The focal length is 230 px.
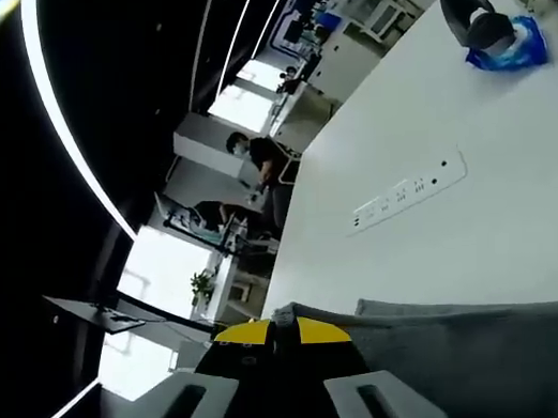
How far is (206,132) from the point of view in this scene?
4.08 meters

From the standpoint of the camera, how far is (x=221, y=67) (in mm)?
4481

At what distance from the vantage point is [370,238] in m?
0.40

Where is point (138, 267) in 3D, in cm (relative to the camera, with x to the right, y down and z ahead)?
(-276.7, 113.6, 372.5)

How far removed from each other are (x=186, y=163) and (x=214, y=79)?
2.12 meters

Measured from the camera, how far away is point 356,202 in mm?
496

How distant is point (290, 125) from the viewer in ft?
9.80

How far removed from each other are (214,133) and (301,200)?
3804 mm

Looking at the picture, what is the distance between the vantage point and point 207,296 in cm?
289.2

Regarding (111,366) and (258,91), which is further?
(258,91)

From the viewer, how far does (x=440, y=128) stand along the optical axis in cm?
29.9

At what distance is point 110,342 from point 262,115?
6179 mm

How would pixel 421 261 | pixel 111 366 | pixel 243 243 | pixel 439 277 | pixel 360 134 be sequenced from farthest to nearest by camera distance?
1. pixel 111 366
2. pixel 243 243
3. pixel 360 134
4. pixel 421 261
5. pixel 439 277

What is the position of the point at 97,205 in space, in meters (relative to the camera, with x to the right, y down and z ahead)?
(-2.742, -0.081, 2.620)

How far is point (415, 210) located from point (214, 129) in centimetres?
440.6

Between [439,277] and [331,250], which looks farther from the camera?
[331,250]

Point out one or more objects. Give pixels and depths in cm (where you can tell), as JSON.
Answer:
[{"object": "power strip", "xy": [409, 196], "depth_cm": 33.6}, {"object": "blue wrapper", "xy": [517, 50]}]

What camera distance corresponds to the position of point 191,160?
184.59 inches
